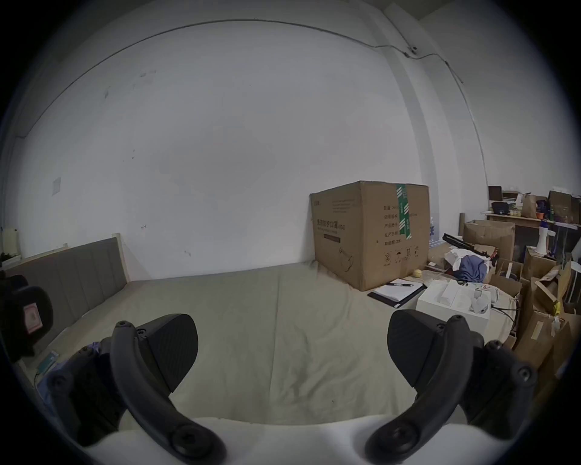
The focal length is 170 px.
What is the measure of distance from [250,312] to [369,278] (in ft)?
1.76

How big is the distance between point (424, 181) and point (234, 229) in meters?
2.07

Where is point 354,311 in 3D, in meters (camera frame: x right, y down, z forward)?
(0.237, 0.288, 0.567)

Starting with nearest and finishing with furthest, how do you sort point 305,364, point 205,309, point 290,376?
point 290,376
point 305,364
point 205,309

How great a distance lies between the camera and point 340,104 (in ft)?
3.92

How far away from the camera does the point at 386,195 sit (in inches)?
27.21

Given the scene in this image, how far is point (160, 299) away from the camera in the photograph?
2.240 feet

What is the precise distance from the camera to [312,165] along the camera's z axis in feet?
3.93

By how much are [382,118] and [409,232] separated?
131.3 centimetres

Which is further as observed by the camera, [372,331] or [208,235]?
[208,235]

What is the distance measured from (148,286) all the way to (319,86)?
2030 mm

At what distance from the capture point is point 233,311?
24.50 inches

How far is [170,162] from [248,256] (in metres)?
0.88

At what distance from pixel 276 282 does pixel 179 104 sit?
1465mm

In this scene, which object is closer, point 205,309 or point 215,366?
point 215,366

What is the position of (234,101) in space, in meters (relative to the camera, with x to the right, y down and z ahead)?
(-0.412, -0.978, 0.999)

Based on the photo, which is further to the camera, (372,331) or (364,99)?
(364,99)

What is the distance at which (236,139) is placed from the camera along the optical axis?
104.6 centimetres

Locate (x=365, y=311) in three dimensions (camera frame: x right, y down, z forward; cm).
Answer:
(27.5, 28.7, 55.2)

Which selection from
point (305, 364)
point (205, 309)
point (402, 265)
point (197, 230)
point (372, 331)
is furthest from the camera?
point (197, 230)

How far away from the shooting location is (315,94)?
1133 mm

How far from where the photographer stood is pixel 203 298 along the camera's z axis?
0.73m

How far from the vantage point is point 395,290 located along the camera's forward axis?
0.63 metres
